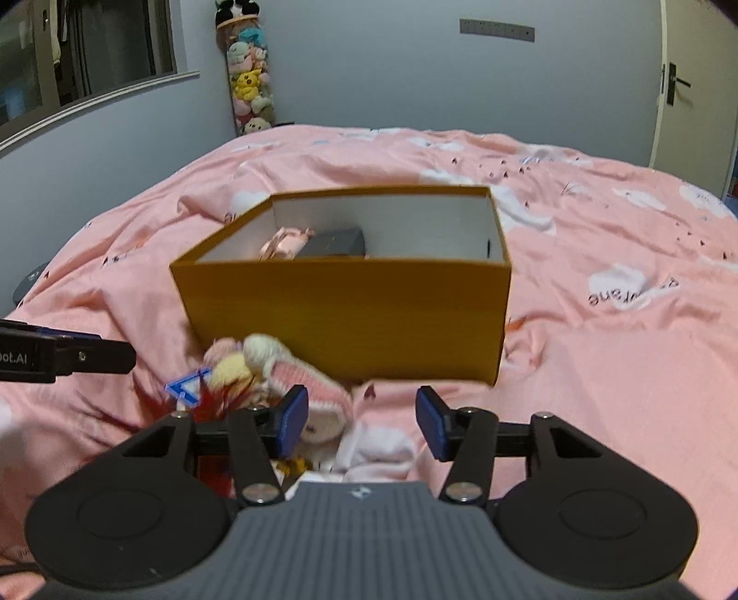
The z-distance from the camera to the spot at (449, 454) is 88 mm.
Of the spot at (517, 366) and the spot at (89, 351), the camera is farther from the spot at (517, 366).
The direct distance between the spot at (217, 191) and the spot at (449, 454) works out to 529 mm.
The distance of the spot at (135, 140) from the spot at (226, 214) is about 1327 mm.
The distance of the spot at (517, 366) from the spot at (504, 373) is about 28 mm.
